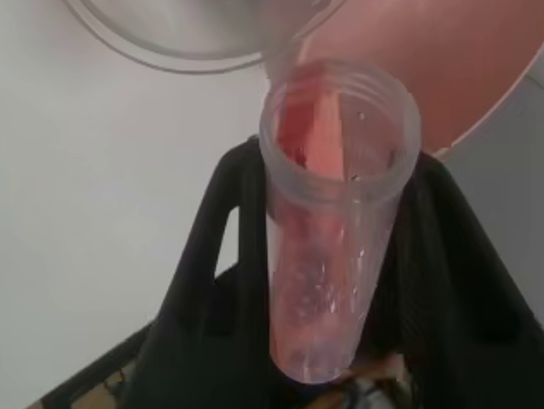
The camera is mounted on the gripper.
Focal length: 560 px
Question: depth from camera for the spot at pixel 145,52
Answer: 238 mm

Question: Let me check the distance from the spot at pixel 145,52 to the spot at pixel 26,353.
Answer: 204 mm

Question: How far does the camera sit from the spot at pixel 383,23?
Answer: 282 mm

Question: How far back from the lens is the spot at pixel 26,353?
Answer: 336 mm

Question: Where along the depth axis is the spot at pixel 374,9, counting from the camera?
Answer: 278 mm

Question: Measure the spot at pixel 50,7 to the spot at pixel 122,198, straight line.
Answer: 112 mm

